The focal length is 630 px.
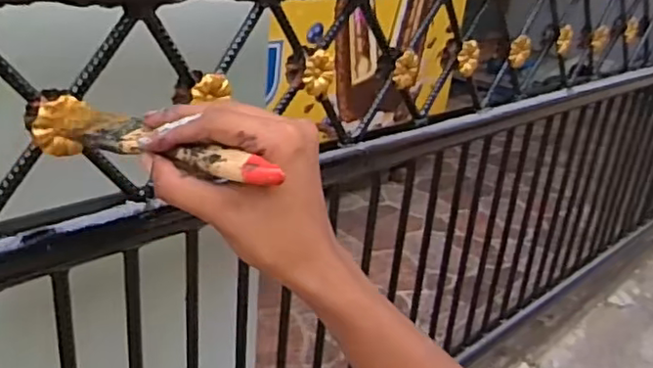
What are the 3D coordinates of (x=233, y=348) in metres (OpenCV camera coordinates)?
(-0.100, 0.177, 0.674)

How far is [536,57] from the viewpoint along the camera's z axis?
0.938 meters

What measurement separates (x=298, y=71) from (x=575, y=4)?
0.576m

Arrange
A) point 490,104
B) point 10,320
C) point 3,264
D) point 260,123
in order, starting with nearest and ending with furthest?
1. point 260,123
2. point 3,264
3. point 10,320
4. point 490,104

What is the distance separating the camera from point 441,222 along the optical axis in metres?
2.139

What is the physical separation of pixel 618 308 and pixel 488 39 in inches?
42.29

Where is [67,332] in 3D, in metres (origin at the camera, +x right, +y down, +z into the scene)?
(-0.213, 0.122, 0.516)

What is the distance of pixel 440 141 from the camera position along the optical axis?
0.787 metres

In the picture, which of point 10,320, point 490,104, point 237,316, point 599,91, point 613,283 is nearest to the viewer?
point 10,320

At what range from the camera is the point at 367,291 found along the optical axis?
15.13 inches

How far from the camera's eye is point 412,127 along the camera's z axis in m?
0.763

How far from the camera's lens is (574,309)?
157.1 cm

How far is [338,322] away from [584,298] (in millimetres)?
1430

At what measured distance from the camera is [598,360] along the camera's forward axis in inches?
56.26

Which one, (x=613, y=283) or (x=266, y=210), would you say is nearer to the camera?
(x=266, y=210)

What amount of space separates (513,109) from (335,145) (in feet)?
1.161

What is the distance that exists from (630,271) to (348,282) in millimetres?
1649

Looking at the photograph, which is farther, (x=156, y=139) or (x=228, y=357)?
(x=228, y=357)

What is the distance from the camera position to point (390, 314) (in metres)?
0.384

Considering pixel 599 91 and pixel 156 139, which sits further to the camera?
pixel 599 91

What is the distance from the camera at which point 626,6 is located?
111.4 centimetres

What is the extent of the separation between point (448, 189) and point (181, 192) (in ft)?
6.550

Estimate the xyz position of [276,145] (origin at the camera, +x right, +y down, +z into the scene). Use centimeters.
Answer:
(-2.8, -2.1, 34.9)
